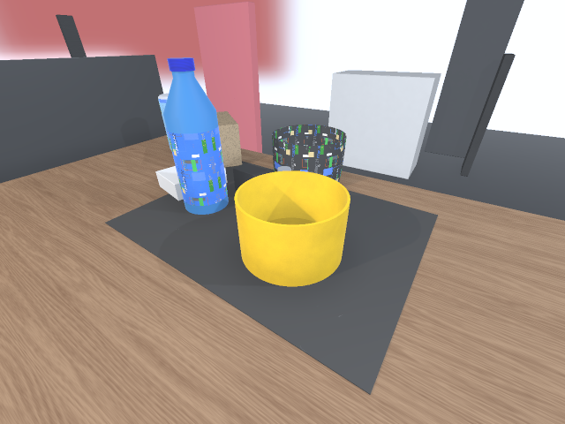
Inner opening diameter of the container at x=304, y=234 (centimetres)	11.7
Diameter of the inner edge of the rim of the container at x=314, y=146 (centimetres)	12.2
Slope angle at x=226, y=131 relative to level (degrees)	90
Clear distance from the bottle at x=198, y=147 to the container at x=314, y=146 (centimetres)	9.0
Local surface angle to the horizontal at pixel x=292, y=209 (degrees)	90
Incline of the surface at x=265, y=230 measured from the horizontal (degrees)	90
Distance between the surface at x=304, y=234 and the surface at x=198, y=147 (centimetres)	19.4
